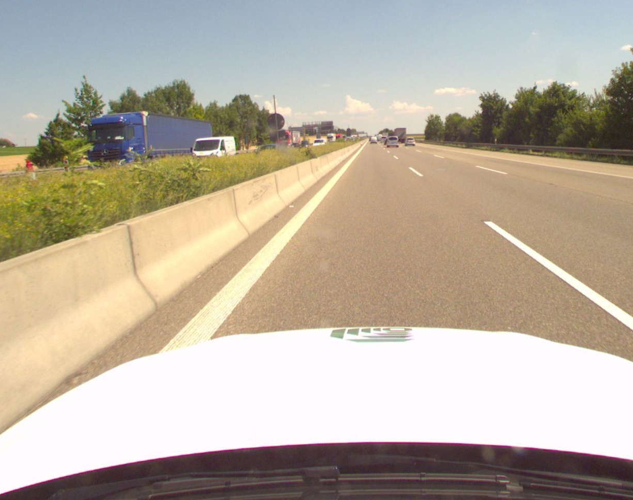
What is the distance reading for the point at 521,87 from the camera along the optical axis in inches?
1960

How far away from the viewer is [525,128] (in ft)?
165

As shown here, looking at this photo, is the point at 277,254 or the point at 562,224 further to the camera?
the point at 562,224

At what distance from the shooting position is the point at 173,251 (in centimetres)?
575

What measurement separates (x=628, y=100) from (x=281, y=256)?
32.4 m

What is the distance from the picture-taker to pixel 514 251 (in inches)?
261

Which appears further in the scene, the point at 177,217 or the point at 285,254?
the point at 285,254

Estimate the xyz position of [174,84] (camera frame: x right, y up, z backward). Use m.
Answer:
(-17.99, 20.70, -63.01)

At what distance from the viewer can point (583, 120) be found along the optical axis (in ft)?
118

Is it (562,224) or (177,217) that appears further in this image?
(562,224)

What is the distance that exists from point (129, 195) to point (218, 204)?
1535 mm

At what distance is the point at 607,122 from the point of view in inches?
1291

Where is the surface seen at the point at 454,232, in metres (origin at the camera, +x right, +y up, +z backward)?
(2.27, 0.28, -8.17)

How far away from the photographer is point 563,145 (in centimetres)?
4008

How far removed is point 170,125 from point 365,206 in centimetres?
2843

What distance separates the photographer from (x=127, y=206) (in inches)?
229

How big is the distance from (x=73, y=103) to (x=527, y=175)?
40.0 metres

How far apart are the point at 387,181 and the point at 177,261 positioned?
1340 cm

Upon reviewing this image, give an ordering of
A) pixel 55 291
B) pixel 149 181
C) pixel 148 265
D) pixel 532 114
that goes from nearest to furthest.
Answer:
pixel 55 291, pixel 148 265, pixel 149 181, pixel 532 114

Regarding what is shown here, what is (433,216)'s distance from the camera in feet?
32.4

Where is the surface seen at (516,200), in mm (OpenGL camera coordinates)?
(4838, 1144, -11776)

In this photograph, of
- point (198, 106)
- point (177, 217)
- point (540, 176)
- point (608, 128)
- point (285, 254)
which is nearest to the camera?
point (177, 217)

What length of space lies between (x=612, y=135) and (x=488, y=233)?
100 feet
